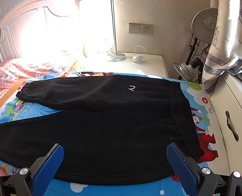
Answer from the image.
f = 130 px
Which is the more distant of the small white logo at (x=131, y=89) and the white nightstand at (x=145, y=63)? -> The white nightstand.
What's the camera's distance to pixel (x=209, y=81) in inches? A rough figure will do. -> 18 inches.
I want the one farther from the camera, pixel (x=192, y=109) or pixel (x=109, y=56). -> Pixel (x=109, y=56).
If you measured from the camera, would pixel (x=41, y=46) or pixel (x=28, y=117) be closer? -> Pixel (x=28, y=117).
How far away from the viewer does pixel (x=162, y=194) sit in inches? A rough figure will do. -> 9 inches.
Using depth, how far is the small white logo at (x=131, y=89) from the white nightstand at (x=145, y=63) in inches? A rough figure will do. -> 15 inches.
